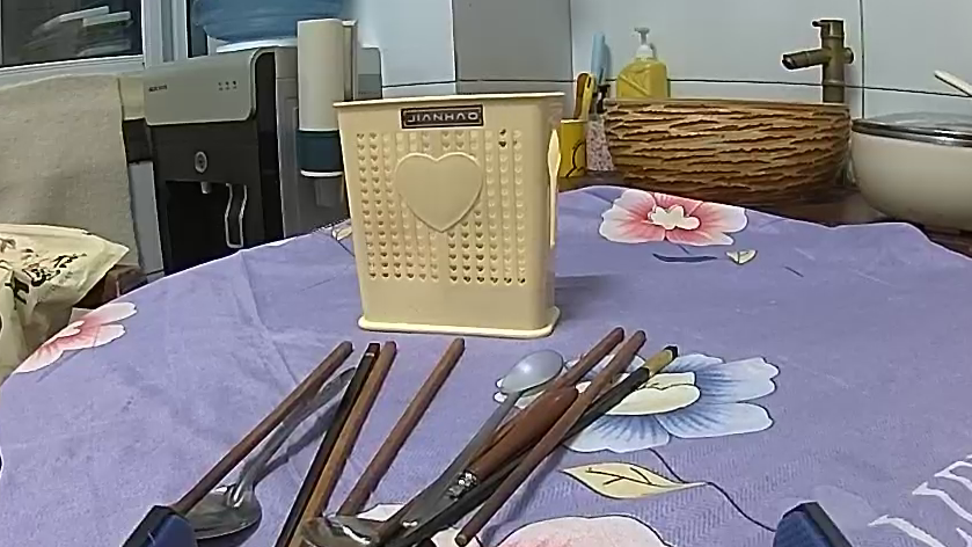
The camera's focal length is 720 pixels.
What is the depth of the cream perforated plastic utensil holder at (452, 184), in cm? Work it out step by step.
Actual size ≈ 13.2 cm
Opposite edges: (351, 214), (554, 214)
Apparent size = 554 − 351 = 203 px
Depth = focal length × actual size / apparent size = 720 × 13.2 / 203 = 46.8 cm
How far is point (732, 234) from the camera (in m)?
0.689
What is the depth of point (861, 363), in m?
0.366
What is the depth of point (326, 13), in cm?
111.0
